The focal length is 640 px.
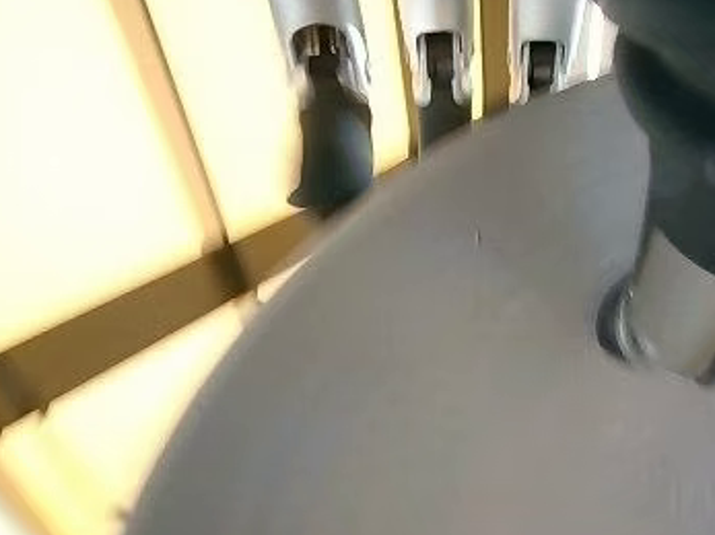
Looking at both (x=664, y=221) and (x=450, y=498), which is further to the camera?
(x=450, y=498)

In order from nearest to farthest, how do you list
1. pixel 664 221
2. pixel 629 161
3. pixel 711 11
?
1. pixel 711 11
2. pixel 664 221
3. pixel 629 161

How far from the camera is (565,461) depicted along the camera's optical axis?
12.0 centimetres

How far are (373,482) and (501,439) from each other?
0.026 m

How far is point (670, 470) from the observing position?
0.112 m

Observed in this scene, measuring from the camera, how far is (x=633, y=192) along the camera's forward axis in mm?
110

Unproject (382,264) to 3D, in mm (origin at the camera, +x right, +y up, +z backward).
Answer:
(5, 1, -123)

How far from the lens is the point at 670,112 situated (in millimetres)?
57

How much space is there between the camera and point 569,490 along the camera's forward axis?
0.392 ft

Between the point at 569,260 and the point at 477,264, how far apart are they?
0.018m

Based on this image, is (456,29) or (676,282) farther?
(456,29)

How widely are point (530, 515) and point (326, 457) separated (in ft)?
0.134

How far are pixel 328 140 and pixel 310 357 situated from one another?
0.138ft

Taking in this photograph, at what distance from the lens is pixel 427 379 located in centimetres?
12.8

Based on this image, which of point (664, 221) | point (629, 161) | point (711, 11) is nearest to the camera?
point (711, 11)

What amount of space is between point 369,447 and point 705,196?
0.282 ft

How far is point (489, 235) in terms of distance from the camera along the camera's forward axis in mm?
118

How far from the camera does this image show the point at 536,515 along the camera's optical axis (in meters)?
0.122

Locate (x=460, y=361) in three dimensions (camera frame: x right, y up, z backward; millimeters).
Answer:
(20, -18, -126)

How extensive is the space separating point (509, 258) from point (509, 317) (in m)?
0.012

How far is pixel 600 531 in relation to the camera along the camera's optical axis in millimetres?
117

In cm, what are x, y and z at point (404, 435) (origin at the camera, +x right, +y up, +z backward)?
(1.0, -3.3, -12.9)

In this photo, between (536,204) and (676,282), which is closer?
(676,282)
